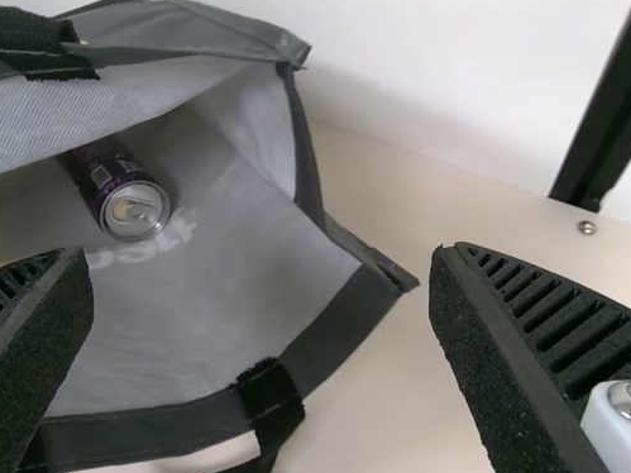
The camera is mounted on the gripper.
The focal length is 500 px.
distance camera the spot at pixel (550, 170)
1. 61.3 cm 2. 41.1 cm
2. 41.1 cm

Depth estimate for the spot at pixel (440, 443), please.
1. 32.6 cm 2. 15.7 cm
1. 32.6 cm

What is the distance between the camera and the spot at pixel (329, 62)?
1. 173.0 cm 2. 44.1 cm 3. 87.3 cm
2. 44.1 cm

